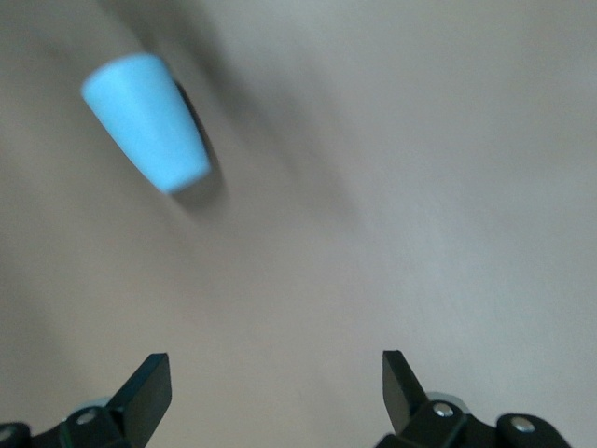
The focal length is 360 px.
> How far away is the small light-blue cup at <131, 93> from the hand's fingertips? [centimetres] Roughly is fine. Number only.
26
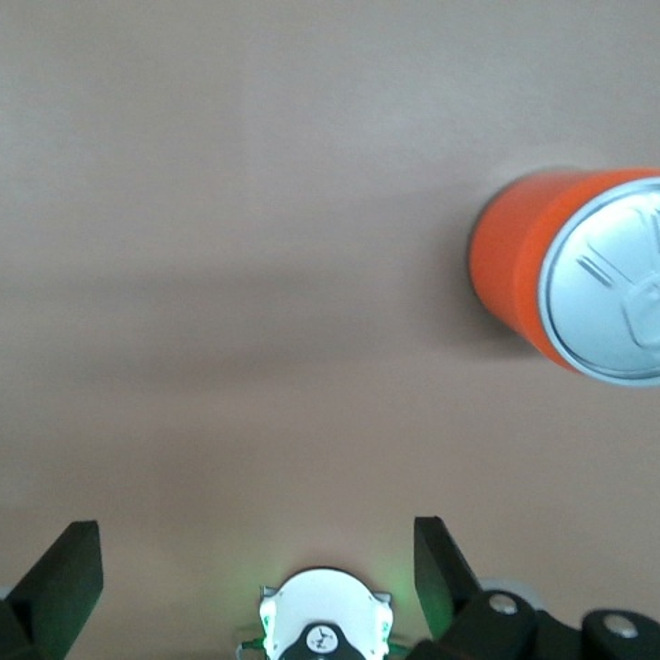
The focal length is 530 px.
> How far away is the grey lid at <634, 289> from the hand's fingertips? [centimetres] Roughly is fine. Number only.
38
